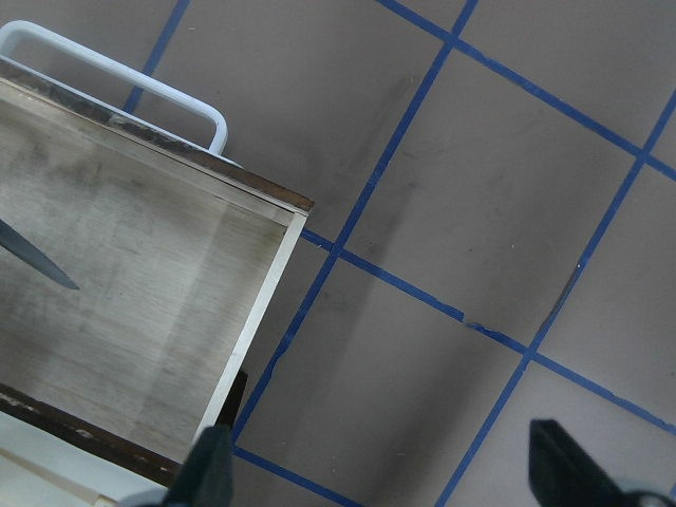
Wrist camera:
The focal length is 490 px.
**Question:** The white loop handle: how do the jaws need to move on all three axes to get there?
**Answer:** left by 9.2 inches; up by 7.7 inches; forward by 7.5 inches

